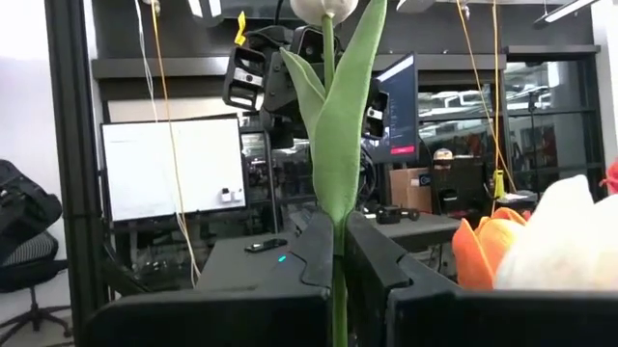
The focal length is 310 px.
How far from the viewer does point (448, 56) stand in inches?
147.31

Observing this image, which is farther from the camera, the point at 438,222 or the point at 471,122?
the point at 471,122

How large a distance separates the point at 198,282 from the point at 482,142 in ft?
12.89

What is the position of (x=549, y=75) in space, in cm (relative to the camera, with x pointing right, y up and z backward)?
(322.8, 135.2, -426.1)

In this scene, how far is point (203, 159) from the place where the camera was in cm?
304.6

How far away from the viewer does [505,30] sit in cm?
390.7

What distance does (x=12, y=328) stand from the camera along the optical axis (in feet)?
9.17

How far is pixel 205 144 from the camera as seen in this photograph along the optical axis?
304.8cm

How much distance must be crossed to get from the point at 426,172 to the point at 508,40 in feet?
9.06

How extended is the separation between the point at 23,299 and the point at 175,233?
55.90 inches

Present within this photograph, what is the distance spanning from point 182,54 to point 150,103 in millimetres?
588

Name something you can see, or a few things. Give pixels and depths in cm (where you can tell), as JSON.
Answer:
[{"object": "blossom", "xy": [323, 8]}, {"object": "long leaf", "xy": [344, 125], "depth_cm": 11.1}]

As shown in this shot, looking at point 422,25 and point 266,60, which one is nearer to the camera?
point 266,60

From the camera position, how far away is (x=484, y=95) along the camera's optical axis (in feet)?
12.76

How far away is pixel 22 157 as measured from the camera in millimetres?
2685

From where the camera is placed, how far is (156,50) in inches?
120.72

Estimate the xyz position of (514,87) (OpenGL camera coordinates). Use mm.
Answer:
(2670, 1163, -4162)

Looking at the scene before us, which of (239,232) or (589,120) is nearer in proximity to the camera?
(239,232)
